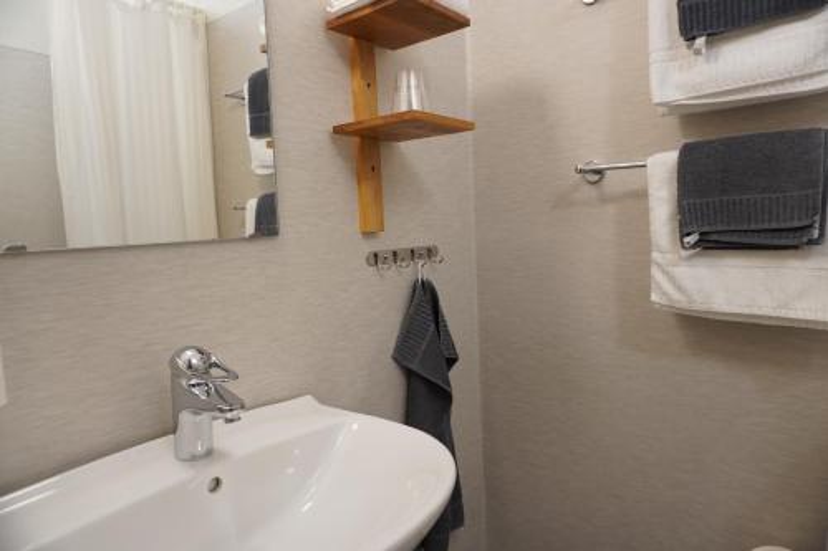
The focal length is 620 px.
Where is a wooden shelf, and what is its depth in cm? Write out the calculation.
Location: (404, 126)
Edges: (333, 129), (472, 123)
Size in pixels = sqrt((472 - 333)^2 + (129 - 123)^2) = 139 px
Actual size ≈ 21.4 cm
Distance = focal length * actual size / size in pixels = 620 * 21.4 / 139 = 95.5 cm
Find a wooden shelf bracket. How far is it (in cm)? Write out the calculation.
Location: (366, 143)
Edges: (361, 40), (373, 232)
Size in pixels = sqrt((373 - 361)^2 + (232 - 40)^2) = 192 px
Actual size ≈ 32.1 cm
Distance = focal length * actual size / size in pixels = 620 * 32.1 / 192 = 103.7 cm
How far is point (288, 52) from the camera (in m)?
0.927
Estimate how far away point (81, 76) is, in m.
0.733
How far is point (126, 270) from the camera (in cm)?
76.0
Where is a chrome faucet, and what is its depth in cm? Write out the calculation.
Location: (199, 399)
Edges: (196, 460), (202, 348)
Size in pixels = sqrt((202 - 196)^2 + (460 - 348)^2) = 112 px
Actual size ≈ 13.4 cm
Distance = focal length * actual size / size in pixels = 620 * 13.4 / 112 = 74.2 cm
